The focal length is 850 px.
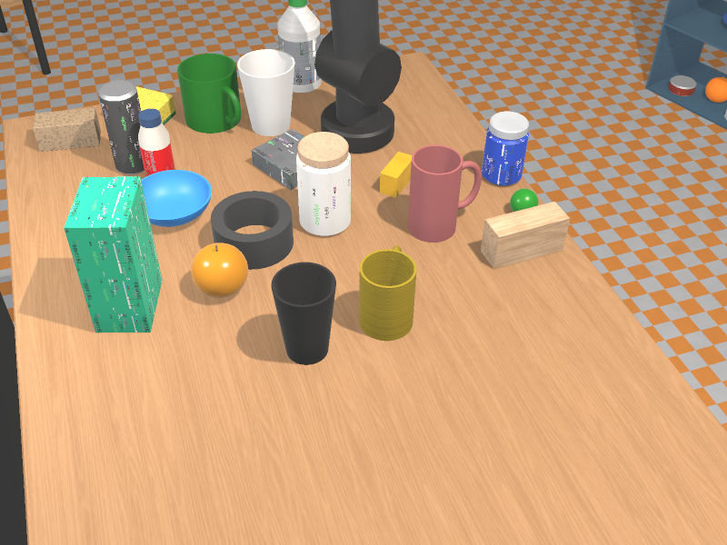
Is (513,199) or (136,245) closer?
(136,245)

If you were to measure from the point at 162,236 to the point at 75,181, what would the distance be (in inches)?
7.66

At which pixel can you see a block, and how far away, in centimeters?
(395, 174), 121.7 centimeters

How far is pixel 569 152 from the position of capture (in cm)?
258.5

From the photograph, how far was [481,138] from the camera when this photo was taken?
1348mm

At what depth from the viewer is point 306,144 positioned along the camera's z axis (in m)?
1.103

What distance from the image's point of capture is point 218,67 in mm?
1369

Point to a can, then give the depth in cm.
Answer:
(123, 124), 120.6 cm

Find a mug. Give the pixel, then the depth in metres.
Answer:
(437,192), 1.103 metres

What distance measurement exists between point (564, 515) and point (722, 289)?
4.879ft

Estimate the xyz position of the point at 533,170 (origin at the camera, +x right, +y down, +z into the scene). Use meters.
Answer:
(0.506, -0.303, 2.515)

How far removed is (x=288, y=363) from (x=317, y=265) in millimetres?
126

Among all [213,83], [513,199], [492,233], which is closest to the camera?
[492,233]

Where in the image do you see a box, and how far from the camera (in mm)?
[66, 129], 1293 mm

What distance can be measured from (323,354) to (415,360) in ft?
0.358

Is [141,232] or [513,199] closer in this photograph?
[141,232]

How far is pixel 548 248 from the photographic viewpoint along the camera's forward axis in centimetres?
113.8

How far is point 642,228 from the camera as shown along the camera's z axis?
232.3 centimetres

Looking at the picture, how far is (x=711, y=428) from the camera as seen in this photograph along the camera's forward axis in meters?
0.938

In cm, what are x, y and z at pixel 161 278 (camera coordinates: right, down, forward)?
(-26.1, 0.8, 109.5)

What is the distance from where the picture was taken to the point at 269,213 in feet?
3.820
